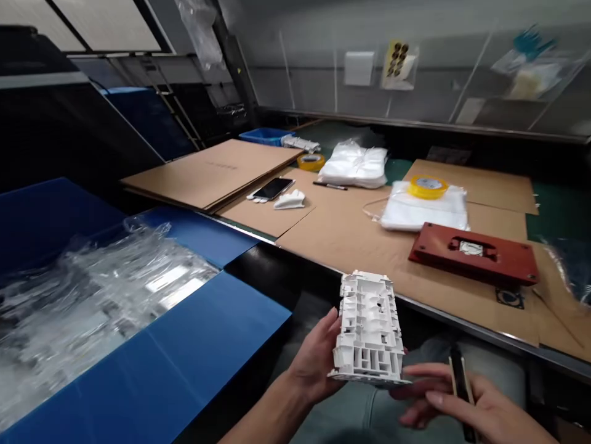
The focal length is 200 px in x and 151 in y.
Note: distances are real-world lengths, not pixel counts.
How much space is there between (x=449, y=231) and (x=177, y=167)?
3.318ft

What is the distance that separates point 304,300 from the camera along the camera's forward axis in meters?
0.83

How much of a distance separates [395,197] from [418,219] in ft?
0.43

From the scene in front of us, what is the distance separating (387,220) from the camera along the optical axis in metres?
0.50

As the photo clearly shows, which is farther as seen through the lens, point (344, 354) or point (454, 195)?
point (454, 195)

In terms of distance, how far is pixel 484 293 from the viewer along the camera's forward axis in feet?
1.07

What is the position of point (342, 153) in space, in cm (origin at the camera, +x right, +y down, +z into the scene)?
(18.9, -36.0, 76.5)

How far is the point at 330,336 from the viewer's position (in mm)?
271

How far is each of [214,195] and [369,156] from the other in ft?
1.83

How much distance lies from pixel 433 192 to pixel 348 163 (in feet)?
1.01

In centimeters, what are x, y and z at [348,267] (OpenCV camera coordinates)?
(11.9, 13.5, 42.9)

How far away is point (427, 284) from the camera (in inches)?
14.20

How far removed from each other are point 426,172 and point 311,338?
770mm

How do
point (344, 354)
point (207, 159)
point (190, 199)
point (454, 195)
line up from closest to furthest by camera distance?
point (344, 354) → point (454, 195) → point (190, 199) → point (207, 159)

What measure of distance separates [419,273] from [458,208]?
1.005 feet

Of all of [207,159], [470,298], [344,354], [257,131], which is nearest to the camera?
[344,354]

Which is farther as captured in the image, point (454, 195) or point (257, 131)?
point (257, 131)

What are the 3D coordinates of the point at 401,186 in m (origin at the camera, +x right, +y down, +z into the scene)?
(0.360, -0.163, 0.619)

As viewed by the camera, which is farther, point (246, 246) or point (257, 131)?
point (257, 131)

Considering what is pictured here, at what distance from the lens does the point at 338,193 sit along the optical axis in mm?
643

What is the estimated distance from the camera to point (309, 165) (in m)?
0.79

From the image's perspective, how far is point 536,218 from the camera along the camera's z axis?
44.0 centimetres

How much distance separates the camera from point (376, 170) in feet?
2.05
